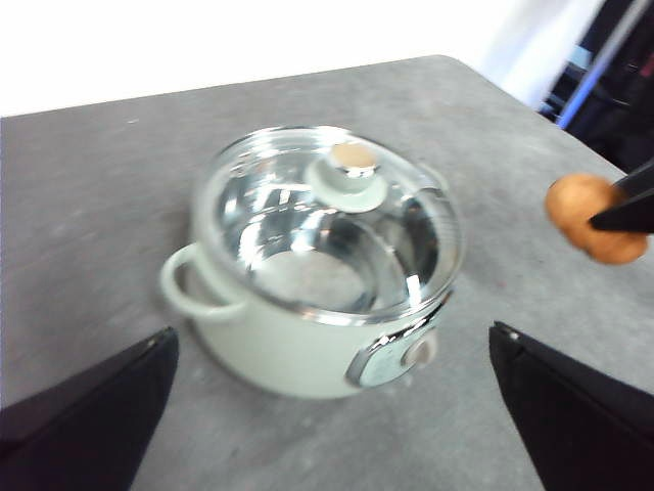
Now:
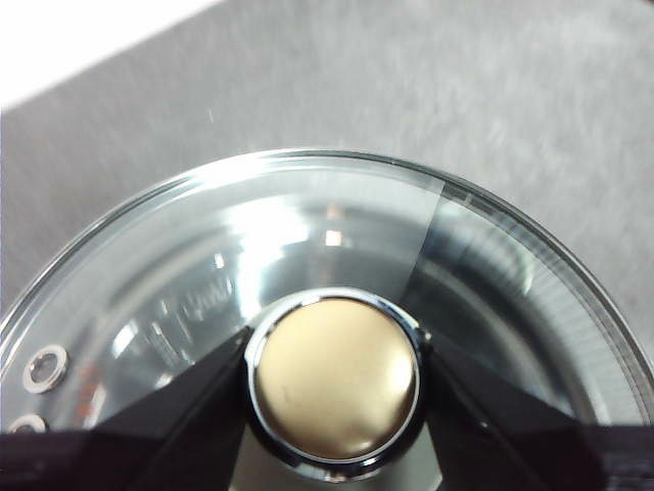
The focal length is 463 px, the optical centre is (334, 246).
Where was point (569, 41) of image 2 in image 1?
[517, 146]
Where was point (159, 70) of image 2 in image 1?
[258, 99]
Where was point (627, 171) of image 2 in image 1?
[535, 216]
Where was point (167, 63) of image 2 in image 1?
[262, 97]
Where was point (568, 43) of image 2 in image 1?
[516, 147]
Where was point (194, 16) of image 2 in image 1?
[284, 79]
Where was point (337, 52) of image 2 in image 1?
[367, 117]
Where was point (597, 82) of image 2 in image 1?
[529, 170]
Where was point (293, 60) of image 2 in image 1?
[339, 114]
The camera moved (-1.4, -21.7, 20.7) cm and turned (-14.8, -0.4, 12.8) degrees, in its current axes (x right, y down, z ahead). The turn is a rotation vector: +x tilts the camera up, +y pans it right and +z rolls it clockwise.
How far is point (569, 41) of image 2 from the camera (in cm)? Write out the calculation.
Same point in image 1: (517, 146)
Lens distortion: small
With the camera's turn undone = (517, 146) rotated by (14.8, 0.4, -12.8) degrees = (497, -34)
Parallax in y = -34 - 41 = -75 px
Pixels from centre = -34 - 246 = -280 px
Depth = (focal length * move down - pixels from centre * move ahead) / parallax = (463 * (-21.7) - (-280) * 20.7) / (-75) = (-10047.1 - (-5796)) / (-75) = -4251.1 / (-75) = 56.7 cm
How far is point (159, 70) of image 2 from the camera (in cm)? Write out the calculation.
Same point in image 1: (258, 99)
Lens distortion: small
With the camera's turn undone = (258, 99) rotated by (14.8, 0.4, -12.8) degrees = (203, -22)
Parallax in y = -22 - 70 = -92 px
Pixels from centre = -22 - 246 = -268 px
Depth = (focal length * move down - pixels from centre * move ahead) / parallax = (463 * (-21.7) - (-268) * 20.7) / (-92) = (-10047.1 - (-5547.6)) / (-92) = -4499.5 / (-92) = 48.9 cm
